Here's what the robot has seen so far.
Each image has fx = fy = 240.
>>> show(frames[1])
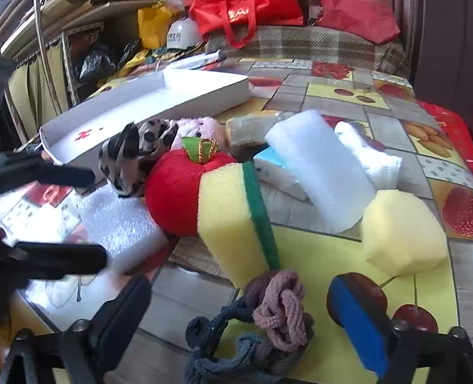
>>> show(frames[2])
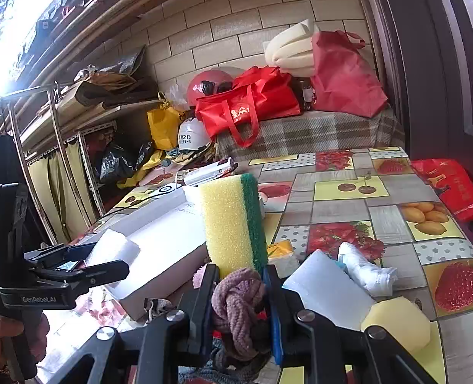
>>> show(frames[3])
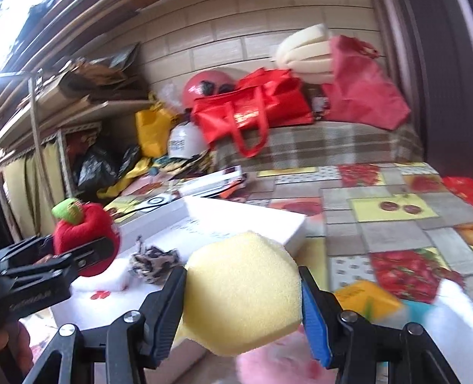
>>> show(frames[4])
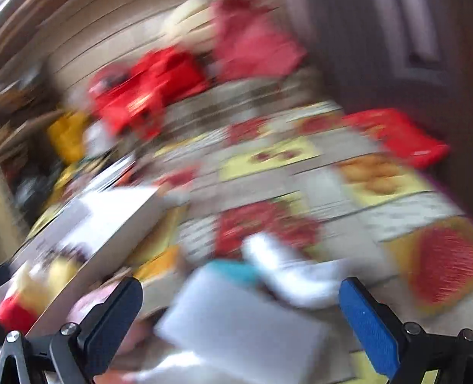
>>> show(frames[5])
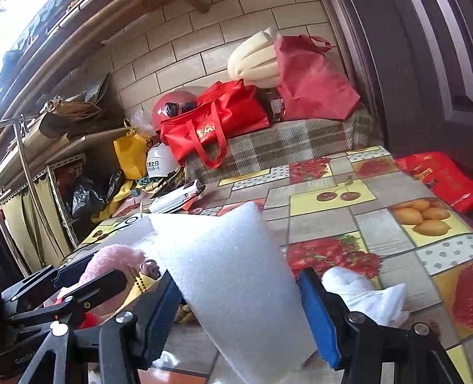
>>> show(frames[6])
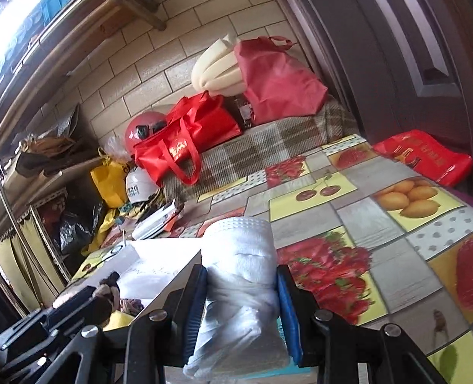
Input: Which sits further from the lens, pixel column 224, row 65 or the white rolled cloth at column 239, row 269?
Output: pixel column 224, row 65
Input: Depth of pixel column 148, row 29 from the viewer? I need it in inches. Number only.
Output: 38.8
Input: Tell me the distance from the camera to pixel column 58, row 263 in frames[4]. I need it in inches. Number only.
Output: 8.1
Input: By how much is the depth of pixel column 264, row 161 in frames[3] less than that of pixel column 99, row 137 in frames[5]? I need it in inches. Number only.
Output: 7.2
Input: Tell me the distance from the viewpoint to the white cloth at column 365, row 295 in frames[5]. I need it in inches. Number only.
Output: 5.9
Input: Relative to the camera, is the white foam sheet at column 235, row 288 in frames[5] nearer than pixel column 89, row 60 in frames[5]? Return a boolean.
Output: true
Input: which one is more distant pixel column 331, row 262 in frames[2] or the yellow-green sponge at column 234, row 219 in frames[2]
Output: pixel column 331, row 262 in frames[2]
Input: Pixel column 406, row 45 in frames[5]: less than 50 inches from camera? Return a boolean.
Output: true
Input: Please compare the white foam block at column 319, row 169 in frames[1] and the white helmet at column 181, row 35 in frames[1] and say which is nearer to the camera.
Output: white foam block
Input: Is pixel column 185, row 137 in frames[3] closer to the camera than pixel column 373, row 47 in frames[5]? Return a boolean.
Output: false
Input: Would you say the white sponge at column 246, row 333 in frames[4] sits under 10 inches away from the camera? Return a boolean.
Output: true
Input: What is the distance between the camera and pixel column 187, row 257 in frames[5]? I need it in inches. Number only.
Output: 3.9
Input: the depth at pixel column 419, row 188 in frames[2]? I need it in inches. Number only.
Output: 14.9
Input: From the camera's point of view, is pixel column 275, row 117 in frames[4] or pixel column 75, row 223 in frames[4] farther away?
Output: pixel column 275, row 117 in frames[4]
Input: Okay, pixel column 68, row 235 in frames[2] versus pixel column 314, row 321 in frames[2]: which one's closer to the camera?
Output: pixel column 314, row 321 in frames[2]
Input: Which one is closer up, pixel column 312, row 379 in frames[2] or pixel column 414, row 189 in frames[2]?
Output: pixel column 312, row 379 in frames[2]
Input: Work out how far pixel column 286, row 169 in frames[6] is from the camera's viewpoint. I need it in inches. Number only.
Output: 22.7
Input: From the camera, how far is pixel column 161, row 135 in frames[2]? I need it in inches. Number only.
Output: 44.2
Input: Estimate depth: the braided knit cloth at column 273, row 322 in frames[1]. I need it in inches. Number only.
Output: 3.3
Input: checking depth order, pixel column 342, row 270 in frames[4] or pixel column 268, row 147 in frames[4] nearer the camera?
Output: pixel column 342, row 270 in frames[4]
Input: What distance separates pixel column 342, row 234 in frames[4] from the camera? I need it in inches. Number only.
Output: 8.0
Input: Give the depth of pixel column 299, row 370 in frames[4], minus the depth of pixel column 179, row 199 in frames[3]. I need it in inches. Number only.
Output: -13.3
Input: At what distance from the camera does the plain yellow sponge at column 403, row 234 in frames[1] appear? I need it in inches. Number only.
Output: 4.6
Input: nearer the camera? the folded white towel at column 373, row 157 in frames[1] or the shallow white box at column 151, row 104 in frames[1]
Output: folded white towel
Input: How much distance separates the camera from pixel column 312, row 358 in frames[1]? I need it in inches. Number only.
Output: 3.8
